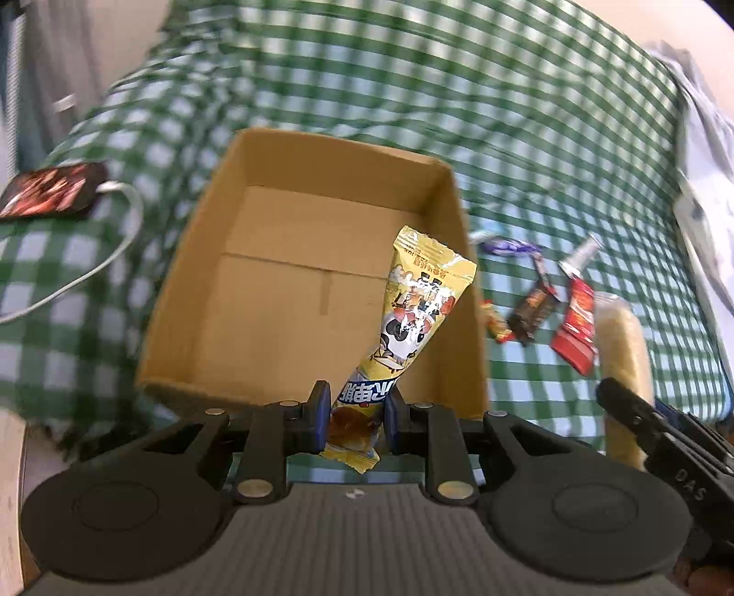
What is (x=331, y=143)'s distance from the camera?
401 millimetres

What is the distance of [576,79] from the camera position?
0.48 m

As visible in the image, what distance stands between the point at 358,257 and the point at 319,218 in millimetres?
81

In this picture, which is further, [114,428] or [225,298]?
[225,298]

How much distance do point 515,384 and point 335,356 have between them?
0.785 feet

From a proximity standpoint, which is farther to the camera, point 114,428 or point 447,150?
point 447,150

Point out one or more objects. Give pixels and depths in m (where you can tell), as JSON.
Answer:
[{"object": "yellow snack packet", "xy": [413, 317], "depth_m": 0.129}, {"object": "dark phone", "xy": [51, 190]}, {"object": "white cable", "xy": [136, 216]}, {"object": "open cardboard box", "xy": [193, 294], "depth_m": 0.313}]

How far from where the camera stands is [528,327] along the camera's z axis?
44.3cm

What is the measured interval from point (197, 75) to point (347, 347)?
50.5 centimetres

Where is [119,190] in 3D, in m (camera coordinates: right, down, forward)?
(-0.260, -0.126, 0.290)

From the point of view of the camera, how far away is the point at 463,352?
319mm

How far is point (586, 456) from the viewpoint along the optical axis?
0.199ft

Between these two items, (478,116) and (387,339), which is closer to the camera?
(387,339)

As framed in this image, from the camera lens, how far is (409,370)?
36.7 centimetres

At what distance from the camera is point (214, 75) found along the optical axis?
464 millimetres

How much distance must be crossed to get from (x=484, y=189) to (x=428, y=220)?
0.646 feet

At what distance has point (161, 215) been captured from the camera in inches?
14.24

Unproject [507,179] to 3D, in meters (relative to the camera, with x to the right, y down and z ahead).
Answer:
(0.291, -0.246, 0.586)
